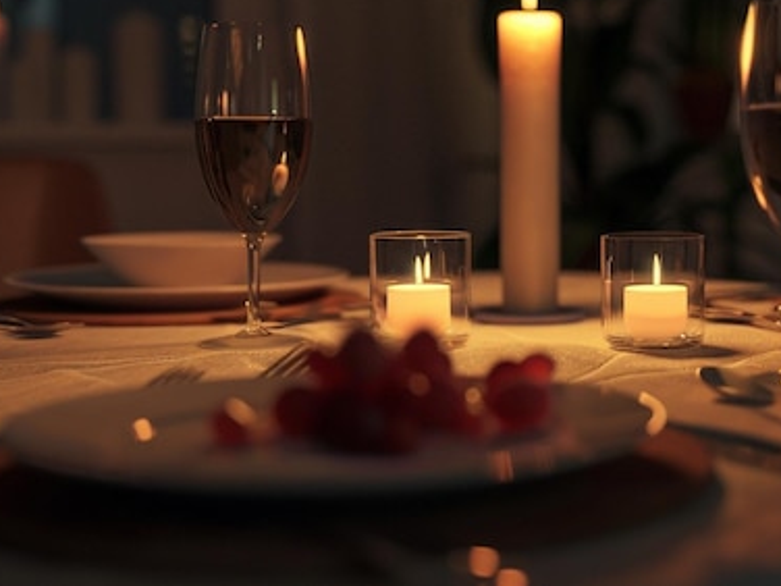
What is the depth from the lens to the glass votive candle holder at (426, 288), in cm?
102.3
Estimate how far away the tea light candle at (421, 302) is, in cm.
100.2
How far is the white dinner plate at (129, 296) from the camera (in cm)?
117.0
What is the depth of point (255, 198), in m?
1.006
